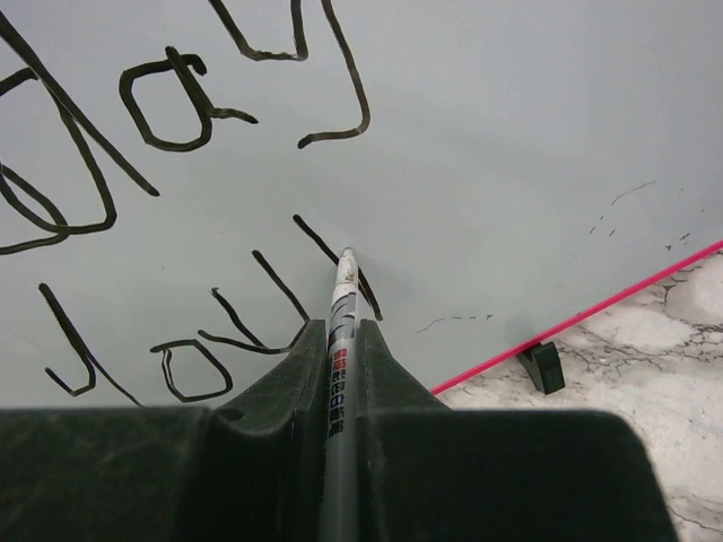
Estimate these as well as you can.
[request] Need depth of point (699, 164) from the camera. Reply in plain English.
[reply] Maybe 219 mm.
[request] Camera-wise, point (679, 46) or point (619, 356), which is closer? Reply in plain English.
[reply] Point (679, 46) is the nearer one.
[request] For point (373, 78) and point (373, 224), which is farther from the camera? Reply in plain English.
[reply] Point (373, 224) is the farther one.
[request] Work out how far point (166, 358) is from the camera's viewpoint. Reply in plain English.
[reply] 198 mm from the camera.
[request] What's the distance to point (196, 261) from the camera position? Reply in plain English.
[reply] Looks like 175 mm.
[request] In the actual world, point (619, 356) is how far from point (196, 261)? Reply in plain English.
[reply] approx 246 mm
